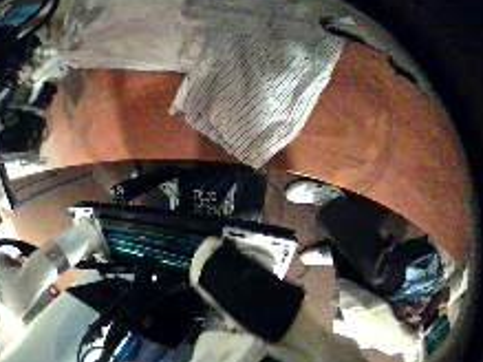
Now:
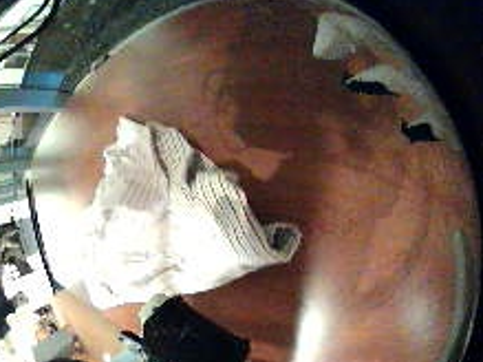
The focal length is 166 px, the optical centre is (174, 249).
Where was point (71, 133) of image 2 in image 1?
out of view
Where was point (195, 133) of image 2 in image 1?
out of view
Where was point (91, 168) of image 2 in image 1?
out of view
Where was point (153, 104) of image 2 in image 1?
out of view
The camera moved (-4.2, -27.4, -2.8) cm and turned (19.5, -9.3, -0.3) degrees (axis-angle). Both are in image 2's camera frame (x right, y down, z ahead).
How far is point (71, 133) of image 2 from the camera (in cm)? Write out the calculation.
In image 1: out of view, so can't triangulate
Depth by eye ≈ 30.6 cm
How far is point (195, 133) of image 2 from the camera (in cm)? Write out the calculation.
In image 1: out of view, so can't triangulate
Depth by eye ≈ 16.4 cm
